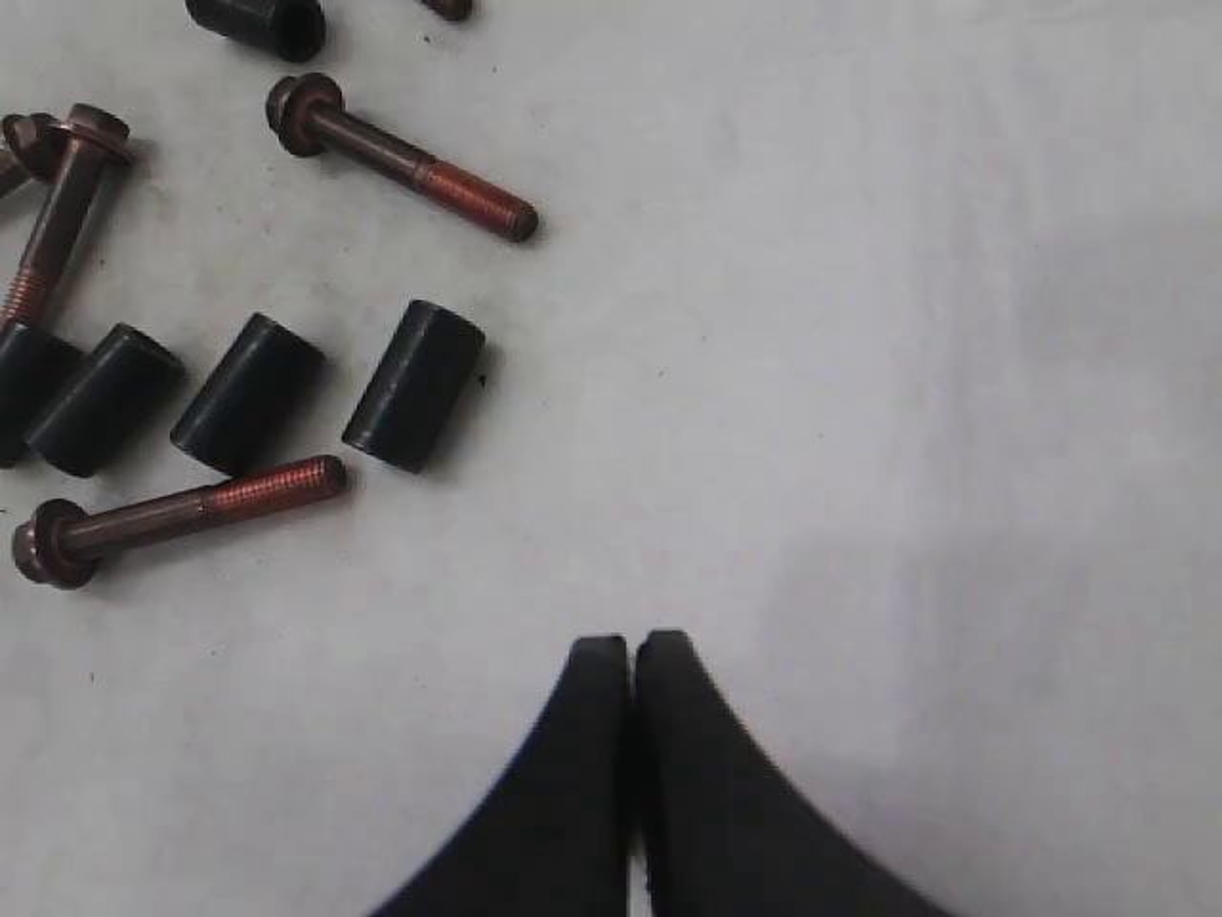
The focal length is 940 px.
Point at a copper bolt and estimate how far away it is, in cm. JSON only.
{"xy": [96, 134], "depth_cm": 24.0}
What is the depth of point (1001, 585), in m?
0.159
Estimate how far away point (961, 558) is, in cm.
16.2
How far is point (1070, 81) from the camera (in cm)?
18.1
